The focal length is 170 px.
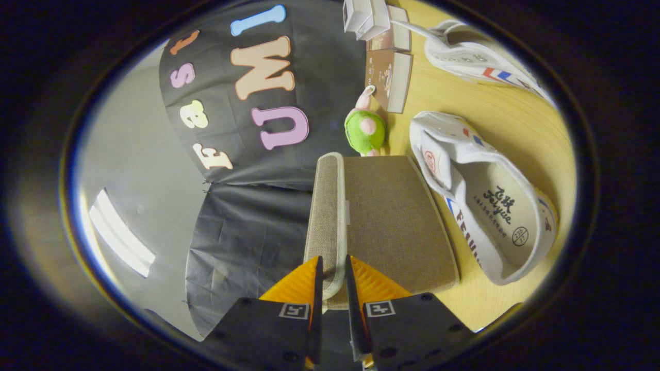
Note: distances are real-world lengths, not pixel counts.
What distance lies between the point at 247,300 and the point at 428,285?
0.16 m

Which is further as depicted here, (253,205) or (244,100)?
(253,205)

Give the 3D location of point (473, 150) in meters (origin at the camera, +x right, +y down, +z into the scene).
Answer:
(0.096, -0.032, 0.083)

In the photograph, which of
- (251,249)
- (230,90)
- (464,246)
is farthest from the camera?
(251,249)

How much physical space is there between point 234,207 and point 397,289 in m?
1.24

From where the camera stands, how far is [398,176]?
245 mm

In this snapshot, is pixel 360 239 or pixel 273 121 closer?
pixel 360 239

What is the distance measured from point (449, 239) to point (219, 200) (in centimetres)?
138.5

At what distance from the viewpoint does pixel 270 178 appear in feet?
3.94

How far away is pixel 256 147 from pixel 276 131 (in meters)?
0.20

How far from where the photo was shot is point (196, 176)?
1.12 m

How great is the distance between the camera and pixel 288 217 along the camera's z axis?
1048 millimetres

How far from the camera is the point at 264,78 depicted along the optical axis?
0.61 metres

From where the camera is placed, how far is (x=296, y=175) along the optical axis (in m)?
1.18

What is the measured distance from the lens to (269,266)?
32.35 inches

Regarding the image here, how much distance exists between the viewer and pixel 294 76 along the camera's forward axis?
61.9 centimetres

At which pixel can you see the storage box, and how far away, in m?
(392,216), 0.192 m

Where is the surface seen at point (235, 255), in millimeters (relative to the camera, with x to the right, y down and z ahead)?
(-596, 443, 838)
